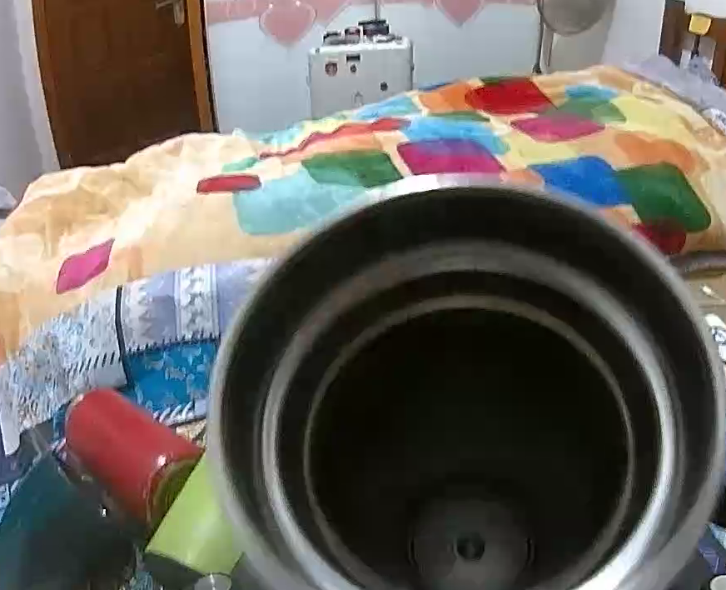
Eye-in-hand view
(1) How much distance separates the camera from pixel 96,117, in inches?
Solution: 92.3
(2) Which is closer to the camera if you compare pixel 445,11 and pixel 111,407?
Solution: pixel 111,407
(3) For pixel 477,566 and pixel 206,549, which is farther from the camera?
Solution: pixel 206,549
(4) how far is pixel 477,566 from pixel 445,11 in real life
[inches]
Solution: 88.1
(5) how far between pixel 96,117 and pixel 206,549
[inches]
Solution: 108.8
(6) Which is nearer to the camera, would you say: pixel 557,56 or pixel 155,324?
Solution: pixel 155,324
